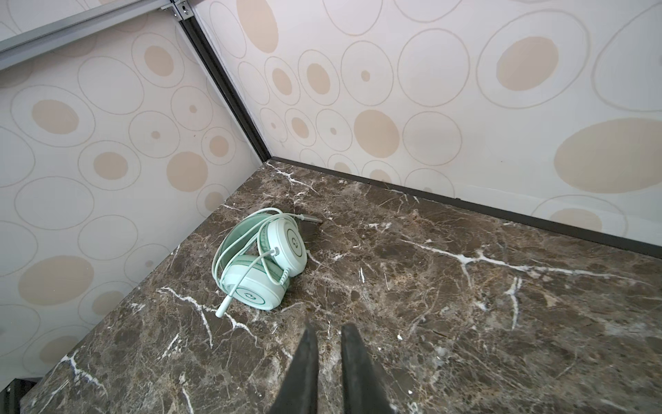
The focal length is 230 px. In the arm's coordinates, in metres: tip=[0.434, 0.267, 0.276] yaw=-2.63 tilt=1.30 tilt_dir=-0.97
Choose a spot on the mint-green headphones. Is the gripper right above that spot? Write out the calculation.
Mint-green headphones: at (264, 258)
Spot straight below the gripper: below the picture
Error right in the picture ≈ -0.155 m
Error up in the picture ≈ 0.174 m
Picture right, in the arm's axes = (cos(yaw), sin(yaw)) = (cos(-2.63), sin(-2.63)) = (-0.872, -0.490)
Picture up, in the arm's axes = (-sin(yaw), cos(yaw)) = (0.490, -0.872)
Move = error right * picture right + error up * picture up = -0.155 * (-0.872, -0.490) + 0.174 * (0.490, -0.872) = (0.220, -0.076) m
Goal = tip + move = (0.434, 0.267) + (0.220, -0.076) = (0.654, 0.191) m
Length of the move = sqrt(0.220^2 + (-0.076)^2) = 0.233 m
Lined up (within 0.02 m)? 0.233 >= 0.02, so no
